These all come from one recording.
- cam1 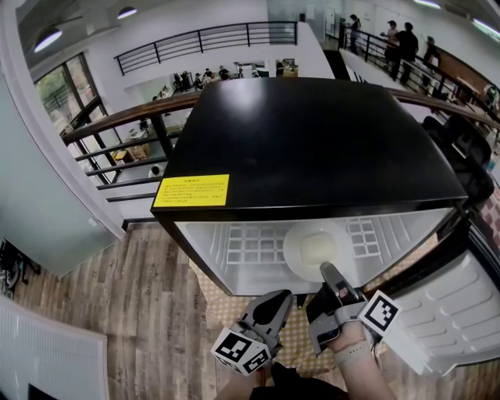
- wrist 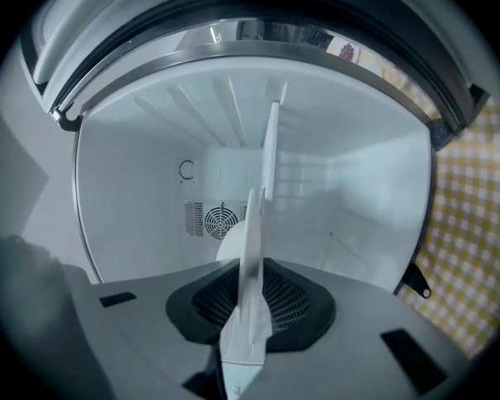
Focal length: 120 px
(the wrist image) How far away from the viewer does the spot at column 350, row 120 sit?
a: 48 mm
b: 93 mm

b

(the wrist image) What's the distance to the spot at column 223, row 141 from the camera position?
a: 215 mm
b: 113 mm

a

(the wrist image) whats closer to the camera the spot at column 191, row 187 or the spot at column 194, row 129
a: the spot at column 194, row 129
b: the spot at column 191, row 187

a

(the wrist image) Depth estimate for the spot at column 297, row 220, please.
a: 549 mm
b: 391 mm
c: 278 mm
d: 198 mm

c

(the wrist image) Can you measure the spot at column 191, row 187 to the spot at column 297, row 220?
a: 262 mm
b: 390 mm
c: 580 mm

a

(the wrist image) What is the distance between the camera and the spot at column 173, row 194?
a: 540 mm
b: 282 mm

b

